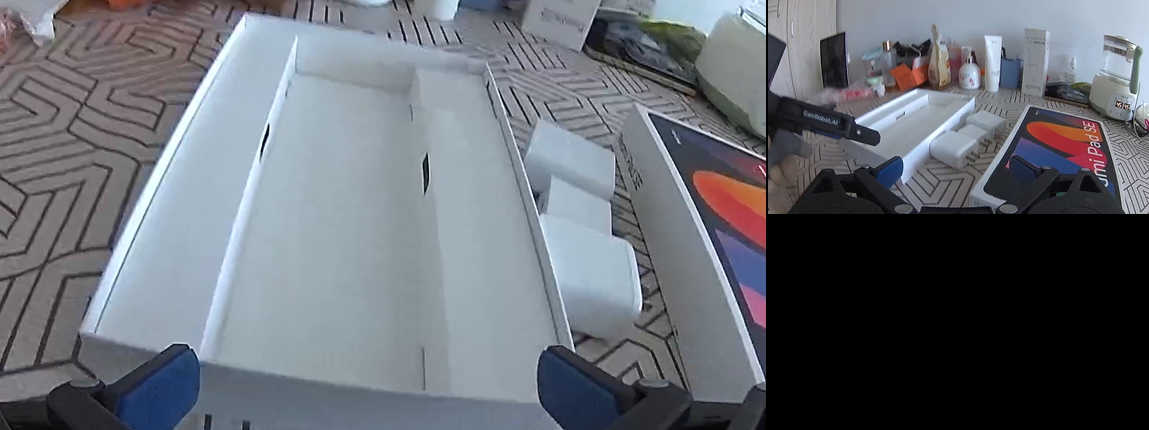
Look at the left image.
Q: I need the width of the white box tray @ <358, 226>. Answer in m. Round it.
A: Approximately 0.18 meters.
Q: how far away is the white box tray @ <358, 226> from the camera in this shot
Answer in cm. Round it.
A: Approximately 27 centimeters.
